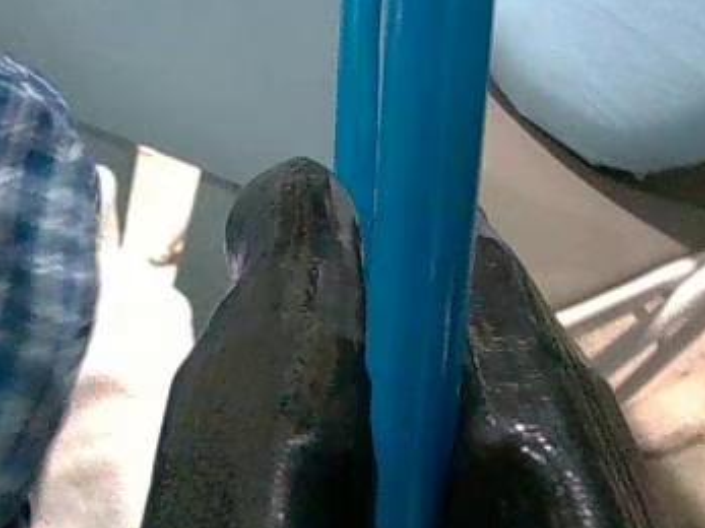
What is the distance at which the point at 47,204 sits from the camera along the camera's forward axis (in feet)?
0.742

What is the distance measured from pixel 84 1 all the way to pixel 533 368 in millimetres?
417

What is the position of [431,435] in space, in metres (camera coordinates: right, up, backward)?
(0.006, -0.013, -0.064)

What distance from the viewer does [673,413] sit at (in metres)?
1.074

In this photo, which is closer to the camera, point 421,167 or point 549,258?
point 421,167

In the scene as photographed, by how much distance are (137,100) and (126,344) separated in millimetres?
219

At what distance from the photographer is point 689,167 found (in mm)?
717

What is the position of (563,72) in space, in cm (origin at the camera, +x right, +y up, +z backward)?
(16.7, 15.3, -66.1)

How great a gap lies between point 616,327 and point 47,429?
0.470 m

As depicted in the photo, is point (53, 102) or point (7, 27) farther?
point (7, 27)

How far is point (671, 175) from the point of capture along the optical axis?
0.706 meters

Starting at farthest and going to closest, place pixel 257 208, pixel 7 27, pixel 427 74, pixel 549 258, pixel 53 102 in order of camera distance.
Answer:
pixel 549 258 > pixel 7 27 > pixel 53 102 > pixel 257 208 > pixel 427 74

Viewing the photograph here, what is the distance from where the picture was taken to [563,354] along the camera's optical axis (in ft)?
0.224

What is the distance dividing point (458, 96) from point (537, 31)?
652 mm

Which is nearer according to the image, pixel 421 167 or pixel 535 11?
pixel 421 167

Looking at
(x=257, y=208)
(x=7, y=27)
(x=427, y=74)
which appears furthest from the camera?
(x=7, y=27)

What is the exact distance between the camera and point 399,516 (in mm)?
65

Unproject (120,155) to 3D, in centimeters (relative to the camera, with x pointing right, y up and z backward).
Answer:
(-14.0, 6.5, -48.8)

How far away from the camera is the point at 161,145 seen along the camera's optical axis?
472 mm

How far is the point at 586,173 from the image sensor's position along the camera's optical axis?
67.9 centimetres

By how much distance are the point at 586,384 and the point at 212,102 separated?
1.319 ft

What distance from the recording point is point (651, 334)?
65.4 cm

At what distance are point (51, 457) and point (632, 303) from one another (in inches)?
18.58
